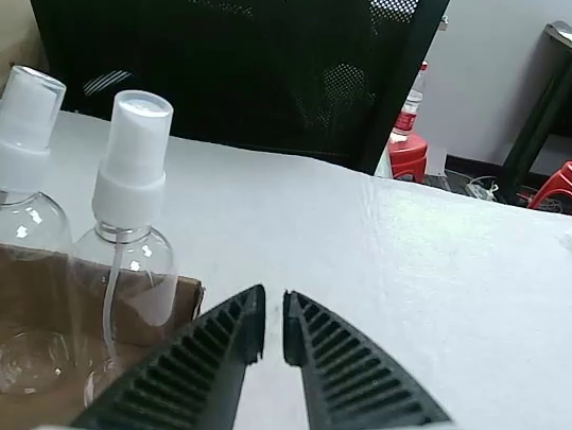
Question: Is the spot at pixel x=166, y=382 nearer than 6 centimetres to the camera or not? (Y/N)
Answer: N.

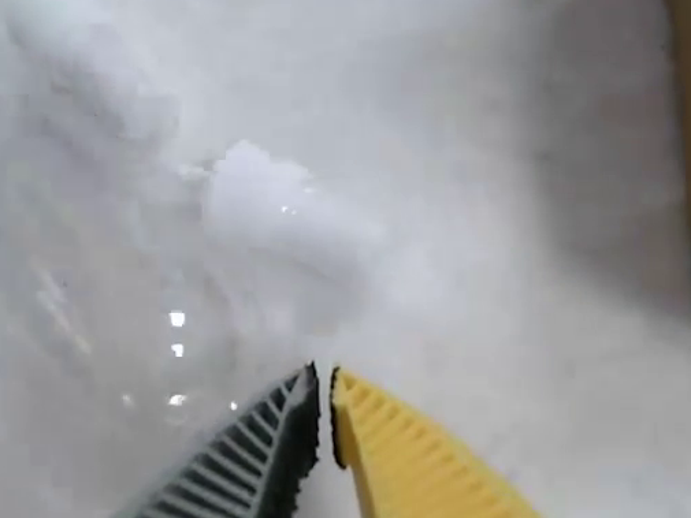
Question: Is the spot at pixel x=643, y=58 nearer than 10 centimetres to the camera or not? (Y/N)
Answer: N.

